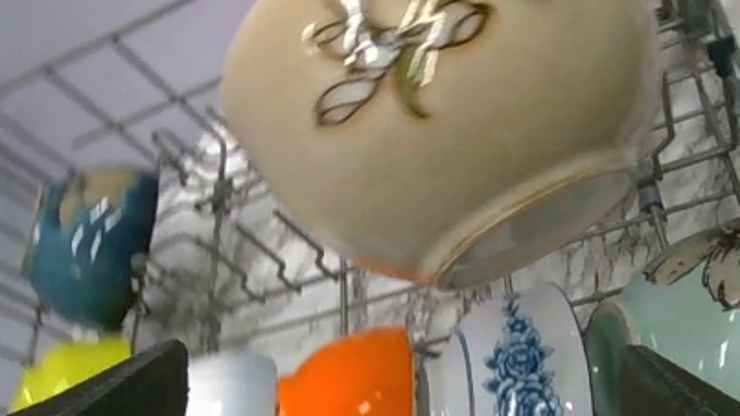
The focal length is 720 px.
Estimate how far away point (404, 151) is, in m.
0.154
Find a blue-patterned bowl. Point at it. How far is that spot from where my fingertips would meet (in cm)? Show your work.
Where the fingertips would meet: at (400, 363), depth ≈ 14.9 cm
Blue-patterned bowl: at (98, 216), depth ≈ 46.0 cm
Forward = object depth - fingertip depth = 46.0 - 14.9 = 31.1 cm
Right of the fingertips ≈ -20.7 cm
Down from the fingertips ≈ -5.5 cm
Straight-line distance = √(forward² + right² + down²) = √(31.1² + (-20.7)² + (-5.5)²) = 37.8 cm
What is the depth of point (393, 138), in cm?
15.2
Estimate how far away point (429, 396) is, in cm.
30.2
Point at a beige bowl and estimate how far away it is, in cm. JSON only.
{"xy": [446, 115], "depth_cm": 14.9}
